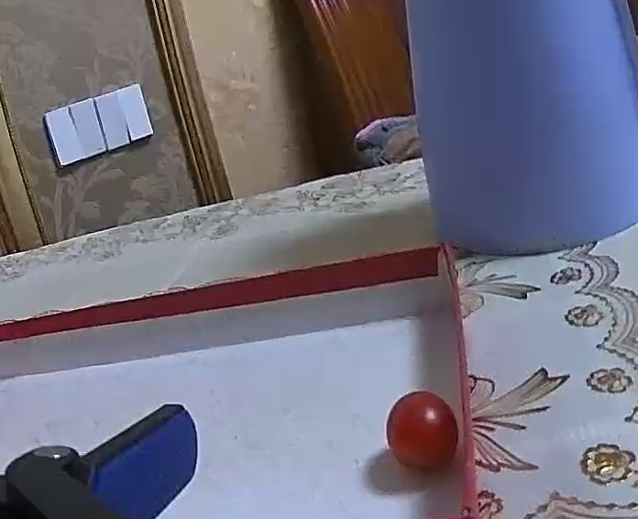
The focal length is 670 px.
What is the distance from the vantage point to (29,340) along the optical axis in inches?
15.47

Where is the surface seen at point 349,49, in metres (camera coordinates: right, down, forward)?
(0.053, -0.401, 1.269)

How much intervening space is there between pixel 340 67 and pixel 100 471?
121.9cm

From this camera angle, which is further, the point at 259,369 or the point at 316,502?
the point at 259,369

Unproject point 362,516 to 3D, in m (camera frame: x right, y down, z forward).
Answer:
(0.013, 0.087, 0.219)

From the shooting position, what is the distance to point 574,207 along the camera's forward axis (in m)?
0.381

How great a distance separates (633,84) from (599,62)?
3.3 centimetres

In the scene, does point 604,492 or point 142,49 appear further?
point 142,49

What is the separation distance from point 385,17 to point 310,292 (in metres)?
1.111

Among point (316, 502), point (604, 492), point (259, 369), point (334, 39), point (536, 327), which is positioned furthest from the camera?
point (334, 39)

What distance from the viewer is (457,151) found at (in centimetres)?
40.7

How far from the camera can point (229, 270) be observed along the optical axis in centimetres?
50.3

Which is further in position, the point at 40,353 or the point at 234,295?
the point at 40,353

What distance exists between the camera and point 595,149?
375 mm

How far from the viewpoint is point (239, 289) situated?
361mm

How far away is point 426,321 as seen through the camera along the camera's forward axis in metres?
0.334

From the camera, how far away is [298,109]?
1.352 metres

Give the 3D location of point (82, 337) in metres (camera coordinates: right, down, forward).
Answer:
(-0.140, 0.046, 0.386)

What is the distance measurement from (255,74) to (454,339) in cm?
107.2

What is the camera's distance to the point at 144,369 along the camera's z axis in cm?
36.8

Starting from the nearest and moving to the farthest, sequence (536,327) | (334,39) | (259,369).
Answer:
(536,327)
(259,369)
(334,39)

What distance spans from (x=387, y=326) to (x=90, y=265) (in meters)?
0.373

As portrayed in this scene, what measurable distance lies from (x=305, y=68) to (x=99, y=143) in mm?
472
